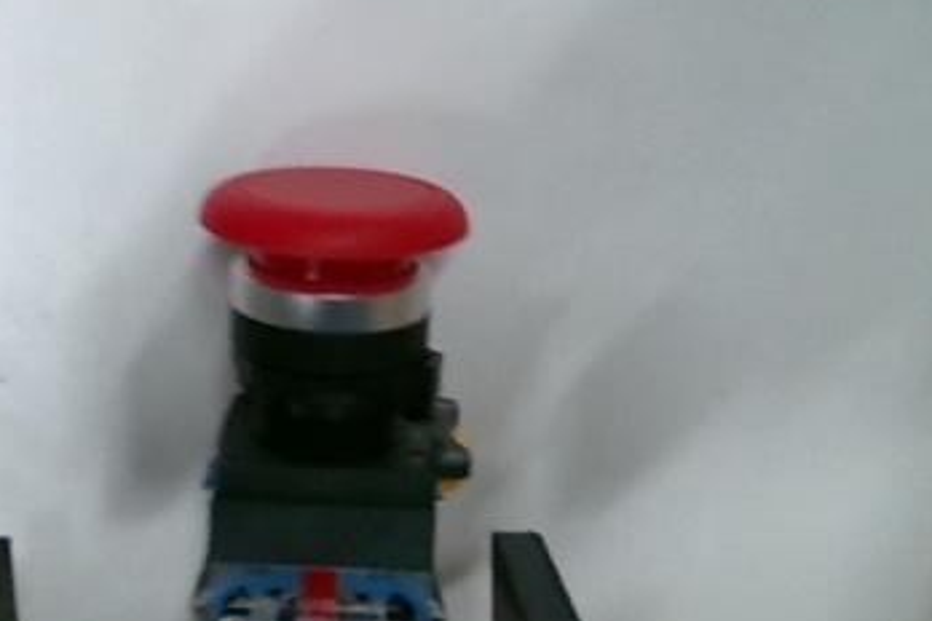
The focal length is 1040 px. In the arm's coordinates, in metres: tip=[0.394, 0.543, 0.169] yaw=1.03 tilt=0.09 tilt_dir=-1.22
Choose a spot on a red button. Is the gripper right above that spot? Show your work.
Red button: pixel (328, 434)
Going straight down, the gripper lands at: (251, 571)
Offset right in the picture ≈ 0.013 m
Offset up in the picture ≈ 0.029 m
Picture right, in the arm's axes = (cos(yaw), sin(yaw)) = (cos(1.03), sin(1.03)) = (0.515, 0.857)
Picture up, in the arm's axes = (-sin(yaw), cos(yaw)) = (-0.857, 0.515)
Move = offset right × picture right + offset up × picture up = 0.013 × (0.515, 0.857) + 0.029 × (-0.857, 0.515) = (-0.018, 0.026) m
New position = tip + move = (0.394, 0.543) + (-0.018, 0.026) = (0.376, 0.569) m
Distance to move = √((-0.018)² + 0.026²) = 0.032 m
Lined up (within 0.02 m)? 0.032 ≥ 0.02, so no
